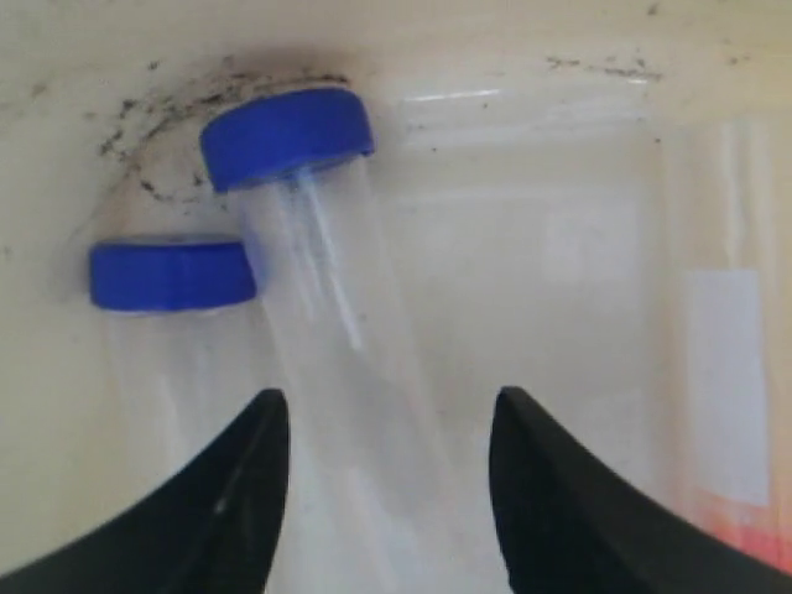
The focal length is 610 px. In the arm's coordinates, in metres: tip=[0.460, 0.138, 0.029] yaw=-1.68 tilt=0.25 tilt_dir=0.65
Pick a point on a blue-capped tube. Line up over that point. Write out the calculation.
Blue-capped tube: at (324, 297)
Spot straight below the gripper: (413, 372)
Error right in the image ≈ -0.022 m
Error up in the image ≈ 0.019 m
Image right, in the arm's axes = (cos(yaw), sin(yaw)) = (cos(-1.68), sin(-1.68)) = (-0.109, -0.994)
Image up, in the arm's axes = (-sin(yaw), cos(yaw)) = (0.994, -0.109)
Move = error right × image right + error up × image up = -0.022 × (-0.109, -0.994) + 0.019 × (0.994, -0.109) = (0.021, 0.020) m
New position = tip + move = (0.460, 0.138) + (0.021, 0.020) = (0.481, 0.158) m
Length of the move = √(0.021² + 0.020²) = 0.029 m
Lined up to begin with (within 0.02 m)? 0.029 ≥ 0.02, so no
